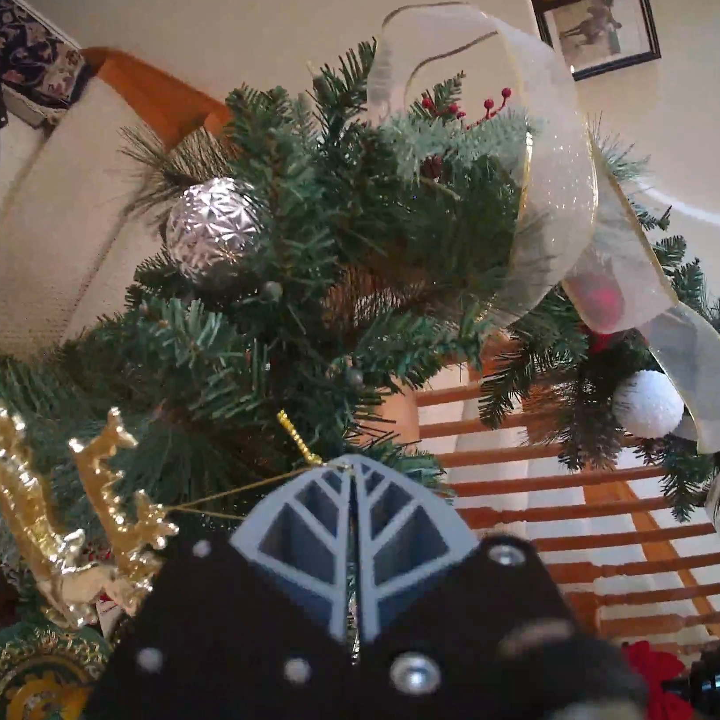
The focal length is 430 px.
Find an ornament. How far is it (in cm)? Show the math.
Location: (648, 404)
Endpoints: (629, 376), (665, 435)
Size in pixels = sqrt((665 - 629)^2 + (435 - 376)^2) = 69 px
Physical size: about 6.9 cm
Distance = focal length * physical size / size in pixels = 430 * 6.9 / 69 = 43.0 cm
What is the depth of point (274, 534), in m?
0.083
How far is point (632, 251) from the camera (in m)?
0.253
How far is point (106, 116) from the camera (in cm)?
130.3
